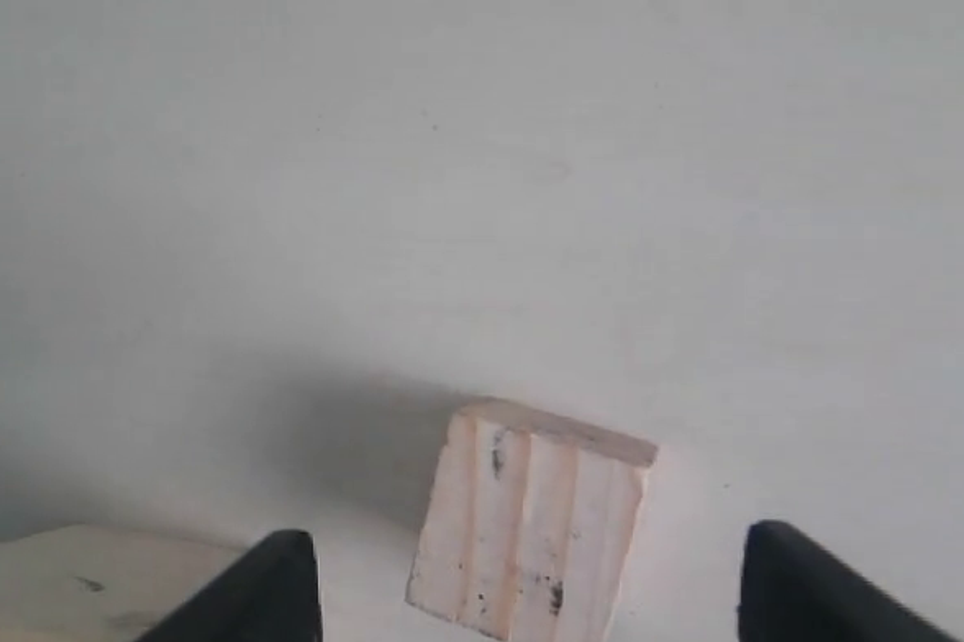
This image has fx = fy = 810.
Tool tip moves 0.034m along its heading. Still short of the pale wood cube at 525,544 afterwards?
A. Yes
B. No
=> A.
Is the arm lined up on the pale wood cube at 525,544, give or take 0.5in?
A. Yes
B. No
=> B.
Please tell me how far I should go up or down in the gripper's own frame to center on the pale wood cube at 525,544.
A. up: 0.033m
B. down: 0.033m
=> B.
